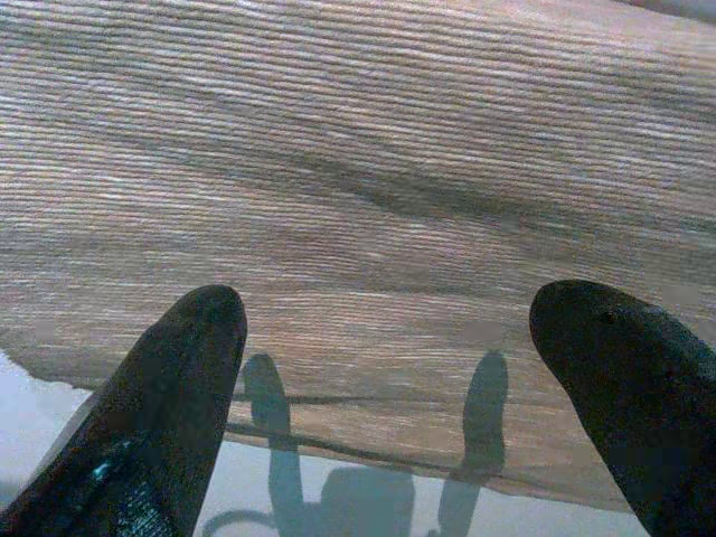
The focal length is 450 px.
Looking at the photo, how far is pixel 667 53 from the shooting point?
0.08 meters

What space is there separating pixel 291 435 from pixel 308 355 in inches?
2.06

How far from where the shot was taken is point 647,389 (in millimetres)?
68

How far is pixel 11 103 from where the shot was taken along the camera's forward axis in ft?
0.30

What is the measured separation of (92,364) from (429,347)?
0.10m

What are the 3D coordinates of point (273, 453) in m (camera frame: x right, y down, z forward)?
(-0.038, 0.086, 0.201)

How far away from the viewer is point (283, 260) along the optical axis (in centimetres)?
11.3

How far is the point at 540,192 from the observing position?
3.78 inches

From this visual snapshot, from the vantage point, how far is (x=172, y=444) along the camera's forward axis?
0.202 ft

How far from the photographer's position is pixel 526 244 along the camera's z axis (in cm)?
10.5

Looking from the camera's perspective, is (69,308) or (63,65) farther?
(69,308)

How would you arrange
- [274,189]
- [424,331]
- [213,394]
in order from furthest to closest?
[424,331], [274,189], [213,394]

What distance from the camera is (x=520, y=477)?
175 millimetres

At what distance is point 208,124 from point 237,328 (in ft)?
0.14

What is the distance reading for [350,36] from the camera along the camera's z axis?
8.2 centimetres

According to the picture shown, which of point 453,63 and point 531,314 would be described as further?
point 531,314

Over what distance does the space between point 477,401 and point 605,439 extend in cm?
6.7

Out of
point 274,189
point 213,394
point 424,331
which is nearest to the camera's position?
point 213,394

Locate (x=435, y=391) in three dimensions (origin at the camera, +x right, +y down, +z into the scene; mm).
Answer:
(25, 41, 143)

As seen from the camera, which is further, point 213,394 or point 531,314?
point 531,314

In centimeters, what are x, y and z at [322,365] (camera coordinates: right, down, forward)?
(-1.1, 3.2, 13.7)

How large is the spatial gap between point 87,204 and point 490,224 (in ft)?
0.30
